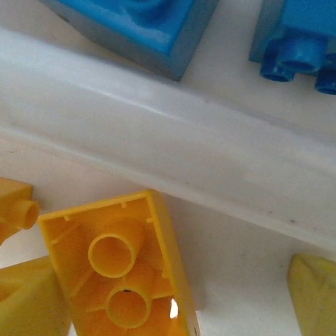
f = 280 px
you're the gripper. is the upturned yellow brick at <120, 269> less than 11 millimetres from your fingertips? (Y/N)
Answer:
N
